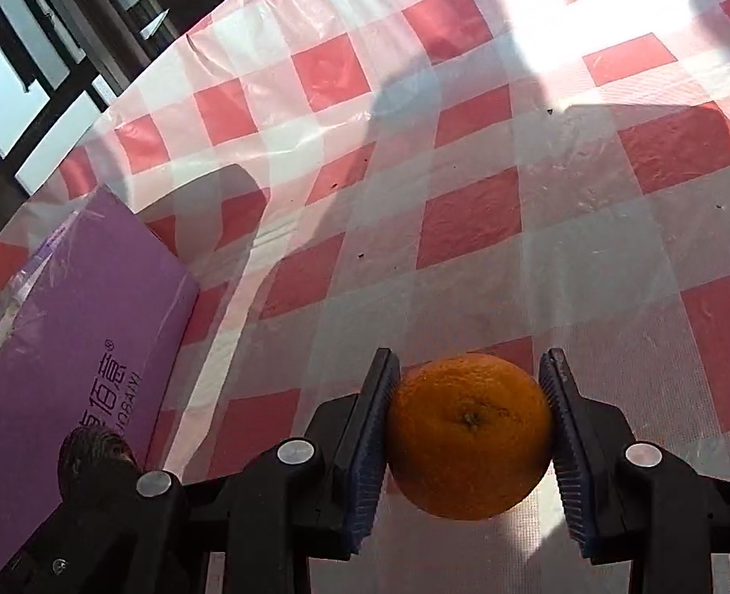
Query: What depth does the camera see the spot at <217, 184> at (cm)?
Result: From where the picture was taken, the spot at <217, 184> is about 44.0 centimeters away.
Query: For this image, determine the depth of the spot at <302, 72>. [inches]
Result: The depth of the spot at <302, 72> is 14.6 inches.
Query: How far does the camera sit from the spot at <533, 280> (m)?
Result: In camera coordinates, the spot at <533, 280> has a depth of 0.183 meters.
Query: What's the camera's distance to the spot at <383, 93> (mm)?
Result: Along the camera's viewing axis, the spot at <383, 93> is 371 millimeters out.
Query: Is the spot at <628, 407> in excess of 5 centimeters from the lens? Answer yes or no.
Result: Yes
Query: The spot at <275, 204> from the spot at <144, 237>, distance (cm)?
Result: Between the spot at <275, 204> and the spot at <144, 237>, the distance is 11.8 centimeters.
